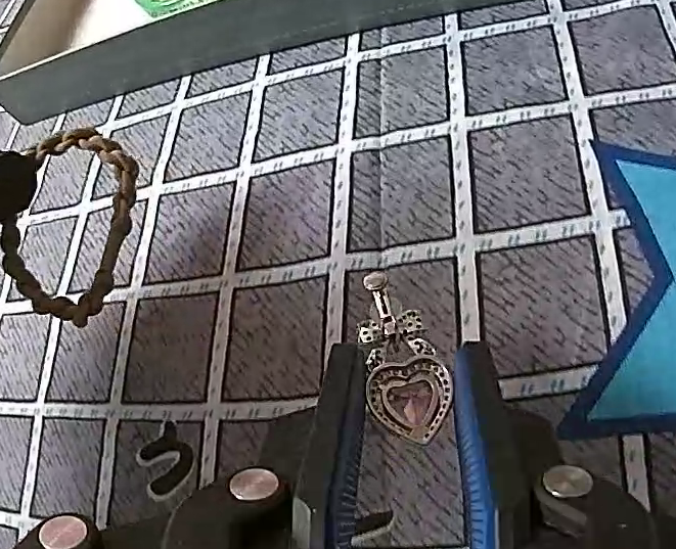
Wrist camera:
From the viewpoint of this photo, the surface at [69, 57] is 24.9 centimeters away.
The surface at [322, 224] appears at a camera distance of 19.8 centimeters.
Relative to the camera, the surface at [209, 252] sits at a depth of 21.2 centimeters.
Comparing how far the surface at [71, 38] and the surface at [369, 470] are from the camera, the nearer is the surface at [369, 470].
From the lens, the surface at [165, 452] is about 18.5 centimeters away.
